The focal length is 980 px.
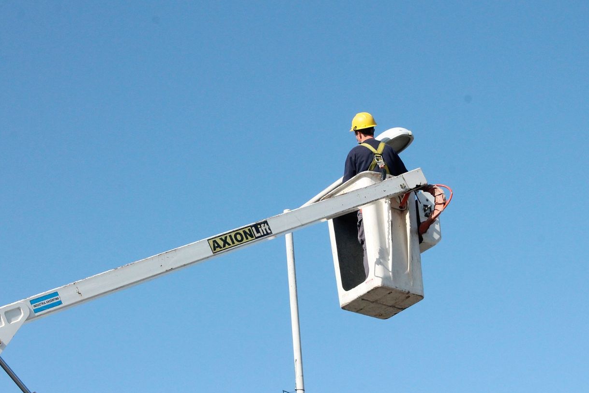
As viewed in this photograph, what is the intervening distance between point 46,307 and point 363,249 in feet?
11.2

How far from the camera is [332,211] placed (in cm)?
948

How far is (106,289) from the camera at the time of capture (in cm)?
849

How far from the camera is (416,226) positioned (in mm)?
10269

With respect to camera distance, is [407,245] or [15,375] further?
[407,245]

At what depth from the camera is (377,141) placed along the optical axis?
10.8 meters

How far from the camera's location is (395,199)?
32.8ft

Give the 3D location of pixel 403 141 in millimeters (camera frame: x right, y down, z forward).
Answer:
(1245, -622, 11089)

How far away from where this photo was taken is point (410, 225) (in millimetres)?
10115

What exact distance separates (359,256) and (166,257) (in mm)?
2825

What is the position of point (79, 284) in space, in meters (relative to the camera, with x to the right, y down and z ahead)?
(-1.84, 0.76, 8.41)

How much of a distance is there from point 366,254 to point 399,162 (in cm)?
140

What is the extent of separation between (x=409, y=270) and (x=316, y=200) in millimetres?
1227

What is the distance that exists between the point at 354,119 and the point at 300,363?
2814 mm

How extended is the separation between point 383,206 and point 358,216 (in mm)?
345

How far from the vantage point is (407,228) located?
33.2 feet

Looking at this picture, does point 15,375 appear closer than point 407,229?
Yes

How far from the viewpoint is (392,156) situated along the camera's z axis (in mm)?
10724

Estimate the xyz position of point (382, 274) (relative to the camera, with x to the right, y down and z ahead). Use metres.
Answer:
(0.86, 0.76, 9.51)

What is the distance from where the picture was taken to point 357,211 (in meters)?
10.4
